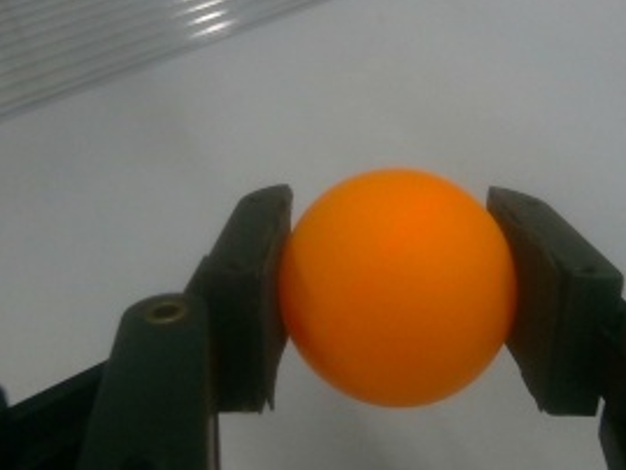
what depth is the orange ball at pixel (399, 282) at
67 millimeters

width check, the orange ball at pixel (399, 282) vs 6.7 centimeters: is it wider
nope

